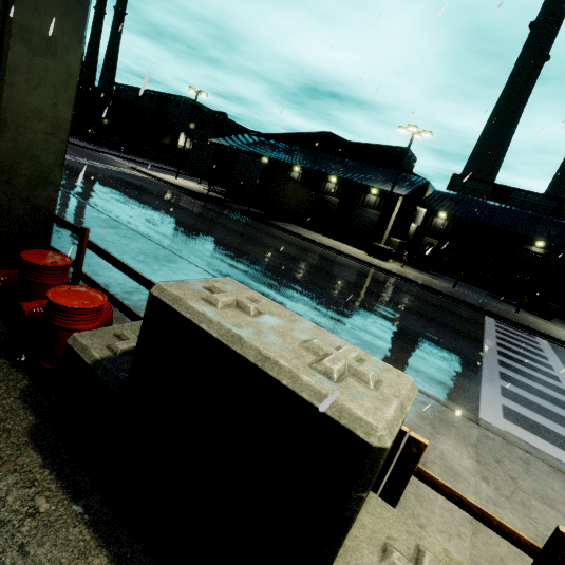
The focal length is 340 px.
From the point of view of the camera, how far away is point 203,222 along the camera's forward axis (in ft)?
60.4

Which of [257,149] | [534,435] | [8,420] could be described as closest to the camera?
[8,420]

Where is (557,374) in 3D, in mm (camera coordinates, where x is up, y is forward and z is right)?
(-3183, 12492, 9612)

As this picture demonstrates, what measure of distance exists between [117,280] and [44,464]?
14.4ft

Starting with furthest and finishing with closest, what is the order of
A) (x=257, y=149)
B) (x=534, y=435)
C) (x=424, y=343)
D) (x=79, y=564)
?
(x=257, y=149) > (x=424, y=343) > (x=534, y=435) > (x=79, y=564)

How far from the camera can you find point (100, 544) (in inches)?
104

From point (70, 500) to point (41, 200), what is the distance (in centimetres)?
461

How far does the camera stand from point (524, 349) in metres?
14.6

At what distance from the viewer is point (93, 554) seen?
2.57 meters

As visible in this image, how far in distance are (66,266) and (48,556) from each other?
131 inches

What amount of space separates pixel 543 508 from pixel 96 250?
23.5ft

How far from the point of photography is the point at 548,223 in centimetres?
3276

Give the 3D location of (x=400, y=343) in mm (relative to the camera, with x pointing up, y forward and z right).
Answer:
(-1728, 9974, 3372)

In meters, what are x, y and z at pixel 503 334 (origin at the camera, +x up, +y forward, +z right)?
(-2.32, 16.11, 10.08)

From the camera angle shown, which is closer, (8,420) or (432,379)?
(8,420)

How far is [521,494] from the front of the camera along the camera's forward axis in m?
4.83

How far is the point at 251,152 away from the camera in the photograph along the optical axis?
36.3 meters

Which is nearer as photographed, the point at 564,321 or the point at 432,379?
the point at 432,379

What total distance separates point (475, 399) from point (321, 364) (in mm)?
7451

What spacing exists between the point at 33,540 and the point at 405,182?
1347 inches

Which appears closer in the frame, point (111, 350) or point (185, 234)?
point (111, 350)

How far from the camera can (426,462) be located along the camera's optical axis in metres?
4.78

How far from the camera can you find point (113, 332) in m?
3.59
